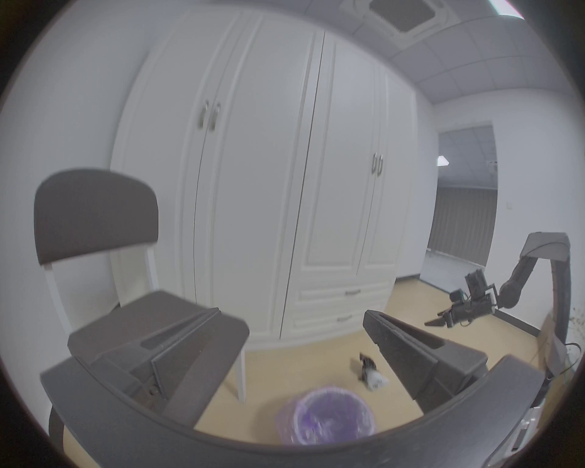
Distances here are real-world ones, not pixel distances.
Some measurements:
Input: How far apart, point to point, are point (216, 199) and point (329, 302)? Reply in plain English.
Output: My estimate is 0.735 m.
Input: distance from point (366, 317) to point (305, 329)? Reply in plain English.
Output: I'd say 0.846 m.
Input: Work out how far point (366, 317) is from the camera's viewpoint. Reply in plain English.
Output: I'd estimate 0.088 m.
Input: Taking depth into account, what's the distance between point (275, 377) and point (236, 164)? Reply in plain English.
Output: It comes to 0.933 m.
Input: From this vantage point, how far off is point (216, 199)? Reply in plain English.
Output: It's about 0.532 m away.
